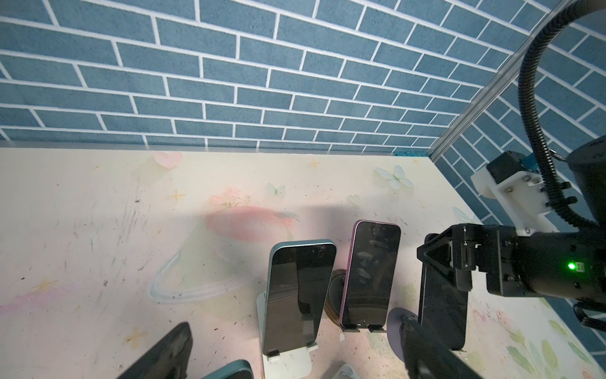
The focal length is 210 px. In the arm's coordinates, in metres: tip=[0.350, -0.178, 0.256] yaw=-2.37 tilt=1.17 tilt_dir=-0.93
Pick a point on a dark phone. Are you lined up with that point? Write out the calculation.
Dark phone: pixel (443, 315)
Where the gripper would land, going straight down: (243, 366)
Error right in the picture ≈ 0.254 m
Error up in the picture ≈ 0.050 m
Picture right, in the arm's axes = (cos(yaw), sin(yaw)) = (cos(-2.37), sin(-2.37)) = (-0.717, -0.697)
Picture up, in the arm's axes = (-sin(yaw), cos(yaw)) = (0.697, -0.717)
Move = error right × picture right + error up × picture up = 0.254 × (-0.717, -0.697) + 0.050 × (0.697, -0.717) = (-0.147, -0.213) m
Target = tip + move = (0.350, -0.178) + (-0.147, -0.213) = (0.203, -0.391) m
Length of the move = √((-0.147)² + (-0.213)²) = 0.259 m
Lined up (within 0.02 m)? 0.259 ≥ 0.02, so no
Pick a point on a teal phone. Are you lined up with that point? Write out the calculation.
Teal phone: pixel (297, 295)
Where the gripper would land, going straight down: (243, 366)
Error right in the picture ≈ 0.037 m
Error up in the picture ≈ 0.051 m
Picture right, in the arm's axes = (cos(yaw), sin(yaw)) = (cos(-2.37), sin(-2.37)) = (-0.717, -0.697)
Picture up, in the arm's axes = (-sin(yaw), cos(yaw)) = (0.697, -0.717)
Move = error right × picture right + error up × picture up = 0.037 × (-0.717, -0.697) + 0.051 × (0.697, -0.717) = (0.009, -0.062) m
Target = tip + move = (0.350, -0.178) + (0.009, -0.062) = (0.359, -0.240) m
Length of the move = √(0.009² + (-0.062)²) = 0.063 m
Lined up (within 0.02 m)? 0.063 ≥ 0.02, so no
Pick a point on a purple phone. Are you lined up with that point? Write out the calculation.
Purple phone: pixel (370, 273)
Where the gripper would land, going straight down: (243, 366)
Error right in the picture ≈ 0.151 m
Error up in the picture ≈ 0.094 m
Picture right, in the arm's axes = (cos(yaw), sin(yaw)) = (cos(-2.37), sin(-2.37)) = (-0.717, -0.697)
Picture up, in the arm's axes = (-sin(yaw), cos(yaw)) = (0.697, -0.717)
Move = error right × picture right + error up × picture up = 0.151 × (-0.717, -0.697) + 0.094 × (0.697, -0.717) = (-0.043, -0.173) m
Target = tip + move = (0.350, -0.178) + (-0.043, -0.173) = (0.307, -0.351) m
Length of the move = √((-0.043)² + (-0.173)²) = 0.178 m
Lined up (within 0.02 m)? 0.178 ≥ 0.02, so no
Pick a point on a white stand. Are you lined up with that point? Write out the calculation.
White stand: pixel (288, 361)
Where the gripper would land, going straight down: (243, 366)
Error right in the picture ≈ 0.059 m
Error up in the picture ≈ 0.006 m
Picture right, in the arm's axes = (cos(yaw), sin(yaw)) = (cos(-2.37), sin(-2.37)) = (-0.717, -0.697)
Picture up, in the arm's axes = (-sin(yaw), cos(yaw)) = (0.697, -0.717)
Move = error right × picture right + error up × picture up = 0.059 × (-0.717, -0.697) + 0.006 × (0.697, -0.717) = (-0.038, -0.045) m
Target = tip + move = (0.350, -0.178) + (-0.038, -0.045) = (0.312, -0.223) m
Length of the move = √((-0.038)² + (-0.045)²) = 0.059 m
Lined up (within 0.02 m)? 0.059 ≥ 0.02, so no
